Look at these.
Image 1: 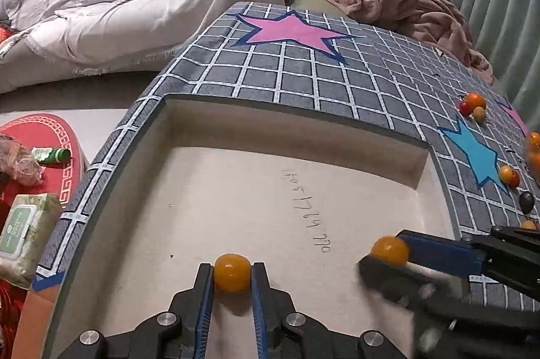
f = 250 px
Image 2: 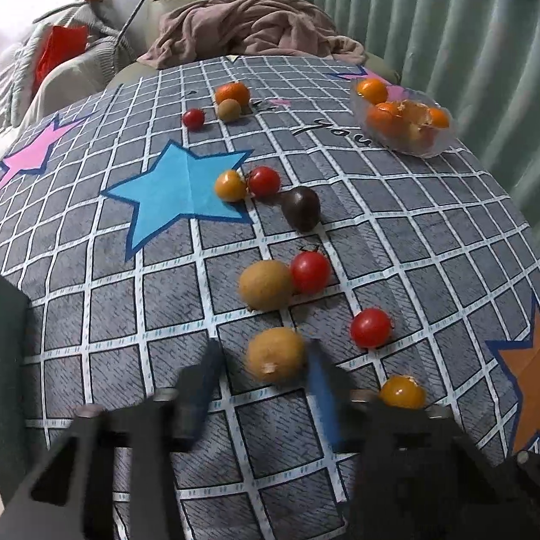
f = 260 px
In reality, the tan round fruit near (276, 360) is 26 mm wide.
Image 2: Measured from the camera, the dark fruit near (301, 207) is 150 mm away.
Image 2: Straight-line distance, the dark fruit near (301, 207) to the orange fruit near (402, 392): 114 mm.
